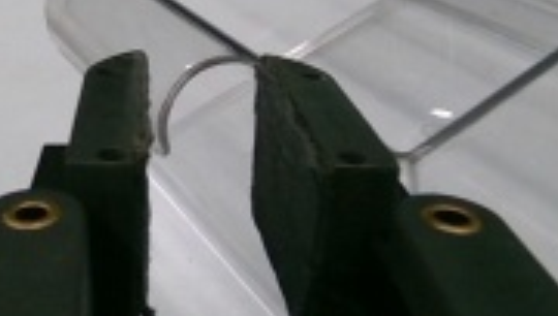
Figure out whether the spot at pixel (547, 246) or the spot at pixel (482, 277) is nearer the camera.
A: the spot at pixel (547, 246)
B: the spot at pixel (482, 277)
B
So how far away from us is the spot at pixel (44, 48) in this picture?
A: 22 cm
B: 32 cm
B
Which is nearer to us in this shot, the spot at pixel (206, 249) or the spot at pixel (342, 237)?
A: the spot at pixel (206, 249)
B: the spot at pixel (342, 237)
B
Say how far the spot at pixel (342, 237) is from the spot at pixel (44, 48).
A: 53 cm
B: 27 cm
B
